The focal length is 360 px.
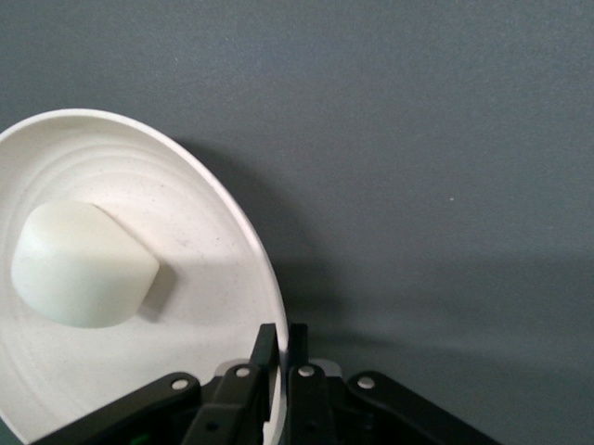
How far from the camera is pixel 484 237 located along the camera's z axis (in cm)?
15.8

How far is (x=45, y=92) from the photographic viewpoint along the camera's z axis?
18.6cm

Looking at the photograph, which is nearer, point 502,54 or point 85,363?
point 502,54

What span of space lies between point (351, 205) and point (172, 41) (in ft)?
0.378

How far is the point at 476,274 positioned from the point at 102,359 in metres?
0.196

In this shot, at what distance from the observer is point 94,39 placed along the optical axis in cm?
17.7

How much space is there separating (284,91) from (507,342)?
0.505 feet

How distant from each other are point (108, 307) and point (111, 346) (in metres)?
0.049

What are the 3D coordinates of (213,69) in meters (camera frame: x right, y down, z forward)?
(-0.041, -0.072, 0.168)

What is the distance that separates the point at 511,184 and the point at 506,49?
5.5cm

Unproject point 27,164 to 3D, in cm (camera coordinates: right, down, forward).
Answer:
(-12.9, -2.8, 16.8)

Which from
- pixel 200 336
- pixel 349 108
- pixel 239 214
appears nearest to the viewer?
pixel 239 214

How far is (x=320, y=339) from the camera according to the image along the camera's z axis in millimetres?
179

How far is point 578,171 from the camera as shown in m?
0.147

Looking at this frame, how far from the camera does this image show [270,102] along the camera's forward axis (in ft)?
0.544

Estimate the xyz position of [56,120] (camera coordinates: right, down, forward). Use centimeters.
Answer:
(-10.5, -4.5, 15.4)

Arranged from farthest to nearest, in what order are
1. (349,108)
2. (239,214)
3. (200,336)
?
(200,336) > (349,108) > (239,214)

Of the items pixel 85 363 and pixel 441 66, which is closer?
pixel 441 66

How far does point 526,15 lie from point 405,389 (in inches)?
5.88

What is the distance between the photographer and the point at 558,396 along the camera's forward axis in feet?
0.533

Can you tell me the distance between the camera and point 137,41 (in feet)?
0.566

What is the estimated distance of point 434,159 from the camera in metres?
0.157

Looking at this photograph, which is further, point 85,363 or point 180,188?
point 85,363
